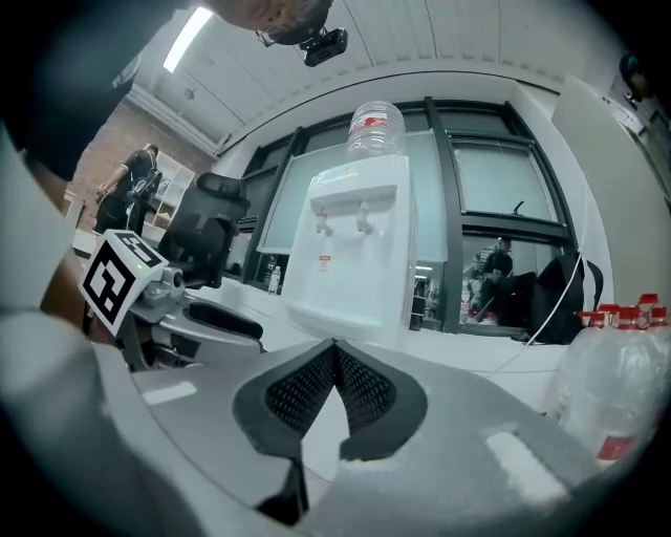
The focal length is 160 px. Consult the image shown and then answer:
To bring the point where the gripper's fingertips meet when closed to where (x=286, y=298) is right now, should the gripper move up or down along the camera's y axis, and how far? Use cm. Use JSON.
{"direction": "down", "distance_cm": 3.5}

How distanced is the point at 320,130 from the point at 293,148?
1.492ft

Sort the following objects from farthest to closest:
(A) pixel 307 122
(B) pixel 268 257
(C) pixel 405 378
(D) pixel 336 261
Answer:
(A) pixel 307 122 → (B) pixel 268 257 → (D) pixel 336 261 → (C) pixel 405 378

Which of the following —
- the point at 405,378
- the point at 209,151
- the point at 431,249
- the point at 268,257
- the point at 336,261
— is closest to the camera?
the point at 405,378

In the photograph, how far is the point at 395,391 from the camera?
5.0 cm

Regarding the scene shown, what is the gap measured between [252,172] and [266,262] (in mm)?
1469

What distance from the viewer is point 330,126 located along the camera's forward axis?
64.77 inches

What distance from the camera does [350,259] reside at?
13.89 inches

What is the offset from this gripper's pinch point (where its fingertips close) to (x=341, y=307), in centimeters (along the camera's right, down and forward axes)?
(1.7, 4.2, 22.4)

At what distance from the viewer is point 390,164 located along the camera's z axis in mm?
326

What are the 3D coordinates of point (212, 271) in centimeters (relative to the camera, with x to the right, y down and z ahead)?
(-62.5, 4.0, 68.1)

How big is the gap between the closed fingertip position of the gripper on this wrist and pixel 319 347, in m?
0.018

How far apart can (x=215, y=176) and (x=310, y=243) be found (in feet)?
3.710

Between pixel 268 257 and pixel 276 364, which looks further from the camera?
pixel 268 257

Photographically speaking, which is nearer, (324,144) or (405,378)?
(405,378)

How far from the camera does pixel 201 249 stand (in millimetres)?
816

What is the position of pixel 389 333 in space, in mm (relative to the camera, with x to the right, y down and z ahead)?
(89, 117, 246)

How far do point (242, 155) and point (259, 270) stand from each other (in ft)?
6.192

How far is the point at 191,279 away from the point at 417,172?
58.54 inches

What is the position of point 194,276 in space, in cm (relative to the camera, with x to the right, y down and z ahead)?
(-54.9, 5.1, 49.3)

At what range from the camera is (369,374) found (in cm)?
6.7

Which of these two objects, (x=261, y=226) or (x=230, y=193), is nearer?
(x=230, y=193)

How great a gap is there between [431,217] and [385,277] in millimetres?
876

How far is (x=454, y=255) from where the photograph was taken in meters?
0.749

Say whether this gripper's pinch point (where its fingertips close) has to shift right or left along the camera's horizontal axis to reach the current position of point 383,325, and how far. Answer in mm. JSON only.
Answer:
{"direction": "right", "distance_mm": 87}

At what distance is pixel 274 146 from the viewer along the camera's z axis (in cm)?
205.4

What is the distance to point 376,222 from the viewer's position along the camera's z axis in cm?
34.4
